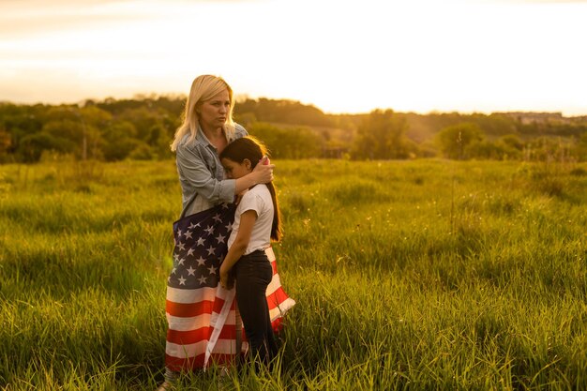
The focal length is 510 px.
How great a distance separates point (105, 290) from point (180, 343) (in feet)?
5.77

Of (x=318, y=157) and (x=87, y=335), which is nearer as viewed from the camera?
(x=87, y=335)

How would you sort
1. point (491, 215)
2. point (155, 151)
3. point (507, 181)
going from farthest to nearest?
1. point (155, 151)
2. point (507, 181)
3. point (491, 215)

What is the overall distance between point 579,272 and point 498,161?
1178 centimetres

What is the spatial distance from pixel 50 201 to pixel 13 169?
27.2ft

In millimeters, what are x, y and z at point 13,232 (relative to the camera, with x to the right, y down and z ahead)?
(-3756, 491, 6848)

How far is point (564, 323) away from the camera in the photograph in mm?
3338

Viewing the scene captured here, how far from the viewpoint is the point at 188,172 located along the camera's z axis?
3164 millimetres

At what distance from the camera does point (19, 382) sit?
9.82 feet

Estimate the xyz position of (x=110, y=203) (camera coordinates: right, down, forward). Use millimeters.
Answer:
(-3203, 147, 8914)

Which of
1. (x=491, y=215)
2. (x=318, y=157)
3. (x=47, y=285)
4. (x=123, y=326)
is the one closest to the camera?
(x=123, y=326)

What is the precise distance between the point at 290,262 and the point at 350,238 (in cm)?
91

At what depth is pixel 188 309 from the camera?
3279 millimetres

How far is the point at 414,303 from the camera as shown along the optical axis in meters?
3.83

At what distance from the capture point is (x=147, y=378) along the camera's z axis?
3.32 meters

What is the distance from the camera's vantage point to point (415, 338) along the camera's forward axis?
315 centimetres

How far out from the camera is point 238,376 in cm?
313

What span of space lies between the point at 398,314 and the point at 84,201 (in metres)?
7.06

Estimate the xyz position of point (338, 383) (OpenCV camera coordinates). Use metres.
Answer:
(0.23, 0.96, 2.61)

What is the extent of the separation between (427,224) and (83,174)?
8877mm

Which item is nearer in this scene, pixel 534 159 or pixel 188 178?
pixel 188 178

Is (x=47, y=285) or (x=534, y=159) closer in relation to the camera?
(x=47, y=285)

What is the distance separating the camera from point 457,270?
15.8 ft
